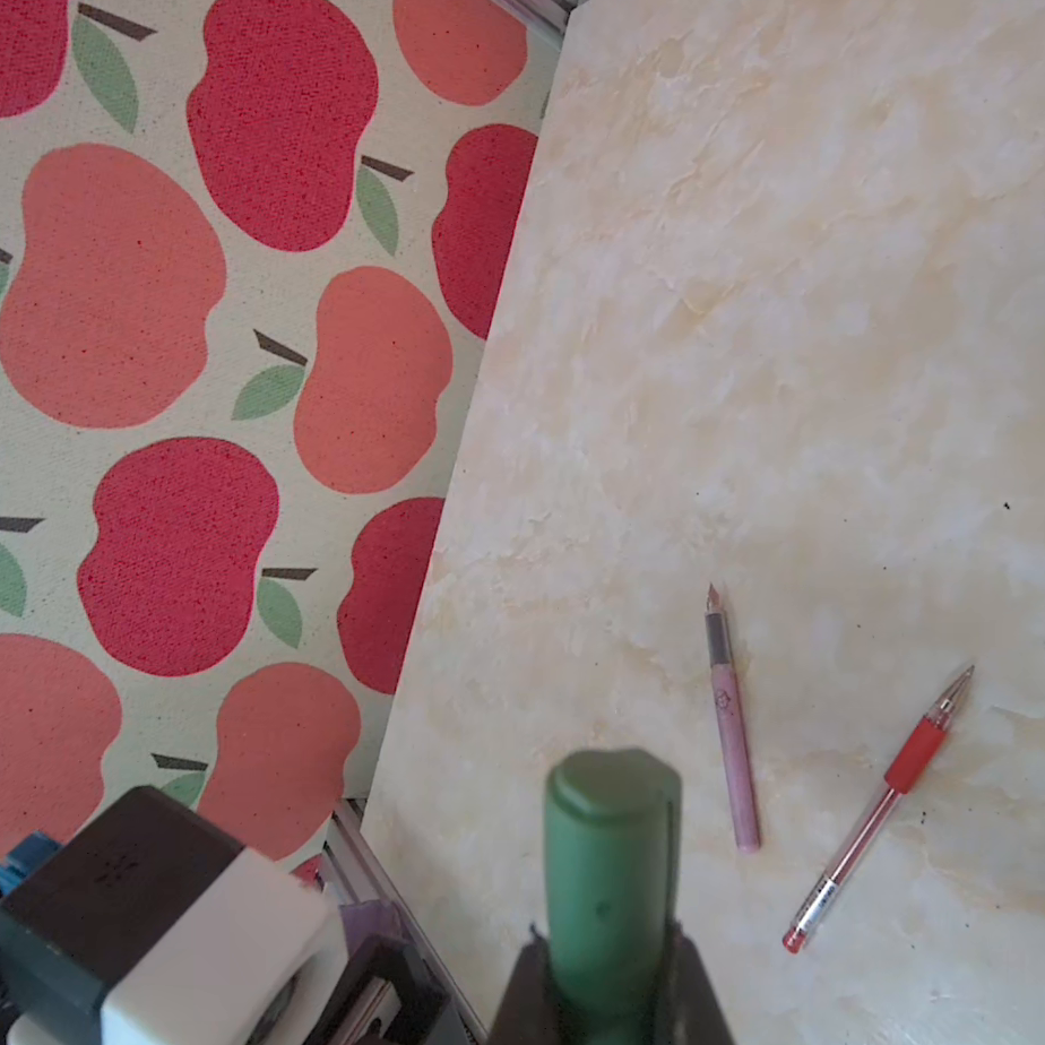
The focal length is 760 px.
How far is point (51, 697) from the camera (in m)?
0.582
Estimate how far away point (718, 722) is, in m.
0.375
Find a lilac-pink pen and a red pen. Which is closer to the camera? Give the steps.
Lilac-pink pen: pixel (716, 618), depth ≈ 39.2 cm
Red pen: pixel (926, 740), depth ≈ 29.6 cm
Compare the depths: 29.6 < 39.2
Closer to the camera: red pen
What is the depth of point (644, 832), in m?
0.080
